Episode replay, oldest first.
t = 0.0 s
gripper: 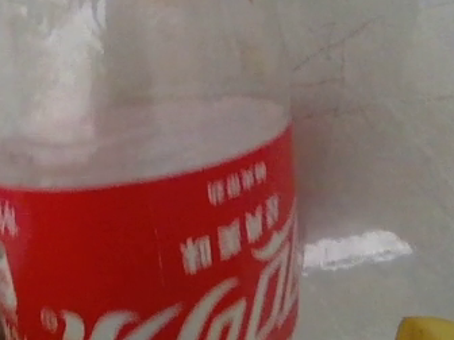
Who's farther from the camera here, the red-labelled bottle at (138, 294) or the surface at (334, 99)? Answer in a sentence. The farther one is the surface at (334, 99).
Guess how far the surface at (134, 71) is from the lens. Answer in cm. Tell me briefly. Maybe 7.3 centimetres.
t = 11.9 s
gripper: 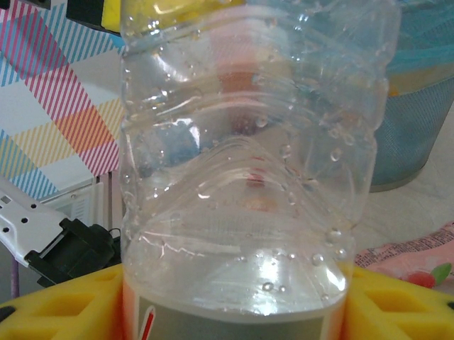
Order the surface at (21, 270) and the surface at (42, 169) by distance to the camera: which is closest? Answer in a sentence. I'd say the surface at (21, 270).
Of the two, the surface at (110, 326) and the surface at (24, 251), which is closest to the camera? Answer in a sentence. The surface at (110, 326) is in front.
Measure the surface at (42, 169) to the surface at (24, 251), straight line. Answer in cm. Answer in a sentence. I'd say 36.7 centimetres.
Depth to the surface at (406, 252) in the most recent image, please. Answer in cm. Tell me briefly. Looks like 30.4 centimetres.
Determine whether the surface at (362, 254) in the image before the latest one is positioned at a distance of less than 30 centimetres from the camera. yes
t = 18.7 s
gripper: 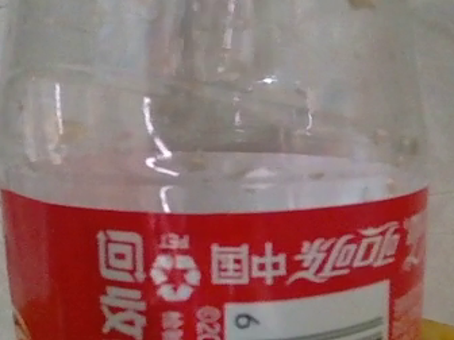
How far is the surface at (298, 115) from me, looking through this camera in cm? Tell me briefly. Looks like 11.0 centimetres.
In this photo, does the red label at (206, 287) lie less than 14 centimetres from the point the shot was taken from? yes
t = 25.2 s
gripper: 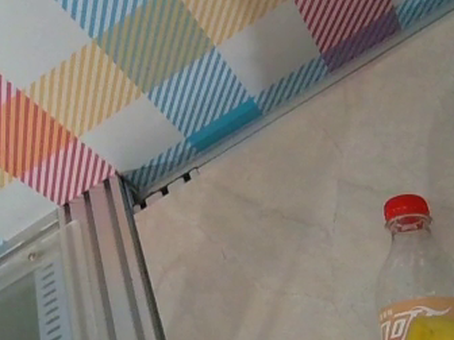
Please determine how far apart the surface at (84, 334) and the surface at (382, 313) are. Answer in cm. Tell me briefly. 29.3 centimetres
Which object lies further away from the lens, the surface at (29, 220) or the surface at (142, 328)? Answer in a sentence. The farther one is the surface at (29, 220).
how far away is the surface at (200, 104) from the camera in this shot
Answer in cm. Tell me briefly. Maybe 57.4 centimetres.
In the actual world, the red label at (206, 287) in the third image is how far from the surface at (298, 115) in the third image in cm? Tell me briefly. Around 5.9 centimetres, point to point.
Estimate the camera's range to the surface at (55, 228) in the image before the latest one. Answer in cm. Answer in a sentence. The surface at (55, 228) in the image before the latest one sits about 6.2 centimetres away.
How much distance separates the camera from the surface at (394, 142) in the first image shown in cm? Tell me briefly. Around 12.4 centimetres.
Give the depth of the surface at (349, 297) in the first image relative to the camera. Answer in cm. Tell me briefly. Roughly 13.9 centimetres from the viewpoint.
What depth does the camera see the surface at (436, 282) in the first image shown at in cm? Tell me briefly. 13.3 centimetres from the camera.
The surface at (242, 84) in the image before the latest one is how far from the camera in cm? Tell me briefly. 10.8 centimetres, roughly.
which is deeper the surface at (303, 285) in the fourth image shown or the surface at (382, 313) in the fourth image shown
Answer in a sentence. My answer is the surface at (303, 285) in the fourth image shown.
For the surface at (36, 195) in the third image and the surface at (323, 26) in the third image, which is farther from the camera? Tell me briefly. Probably the surface at (323, 26) in the third image.
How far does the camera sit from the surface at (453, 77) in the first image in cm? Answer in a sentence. The surface at (453, 77) in the first image sits about 11.8 centimetres away.
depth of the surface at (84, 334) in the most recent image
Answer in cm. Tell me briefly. Approximately 51.5 centimetres.
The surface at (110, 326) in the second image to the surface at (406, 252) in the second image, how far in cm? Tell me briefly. Estimated: 33.3 centimetres.
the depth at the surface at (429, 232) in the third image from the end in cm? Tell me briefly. 38.2 centimetres or so.
